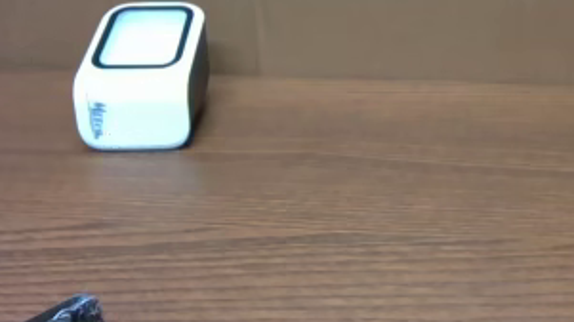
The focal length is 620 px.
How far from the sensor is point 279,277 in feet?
1.27

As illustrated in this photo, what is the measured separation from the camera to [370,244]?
0.40 meters

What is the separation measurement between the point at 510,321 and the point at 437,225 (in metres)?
0.09

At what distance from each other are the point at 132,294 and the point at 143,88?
18.2 cm

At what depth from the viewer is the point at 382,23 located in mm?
604

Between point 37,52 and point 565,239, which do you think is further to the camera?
point 37,52

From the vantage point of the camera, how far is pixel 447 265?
380 millimetres

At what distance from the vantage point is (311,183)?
1.555 feet

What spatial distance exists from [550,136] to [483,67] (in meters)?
0.13

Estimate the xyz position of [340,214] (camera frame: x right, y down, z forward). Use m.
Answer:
(0.039, 0.037, 0.437)

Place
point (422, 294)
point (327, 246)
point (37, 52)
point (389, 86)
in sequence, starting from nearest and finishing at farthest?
point (422, 294), point (327, 246), point (389, 86), point (37, 52)

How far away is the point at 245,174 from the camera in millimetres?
493

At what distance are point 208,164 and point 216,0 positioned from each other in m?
0.20

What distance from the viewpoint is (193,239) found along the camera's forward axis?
42.7 centimetres

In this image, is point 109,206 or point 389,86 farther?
point 389,86

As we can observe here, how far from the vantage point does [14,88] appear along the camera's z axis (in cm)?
67.1

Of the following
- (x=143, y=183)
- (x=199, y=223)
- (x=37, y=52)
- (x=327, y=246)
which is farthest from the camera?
(x=37, y=52)

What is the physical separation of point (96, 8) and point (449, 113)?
0.38 m

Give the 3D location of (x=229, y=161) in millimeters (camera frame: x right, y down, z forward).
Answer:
(-43, -1, 513)

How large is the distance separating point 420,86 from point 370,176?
6.81 inches

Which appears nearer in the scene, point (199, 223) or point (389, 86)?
point (199, 223)

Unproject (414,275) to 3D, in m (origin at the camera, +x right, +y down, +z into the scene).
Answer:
(0.078, 0.069, 0.375)

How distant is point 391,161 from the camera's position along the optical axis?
19.35 inches
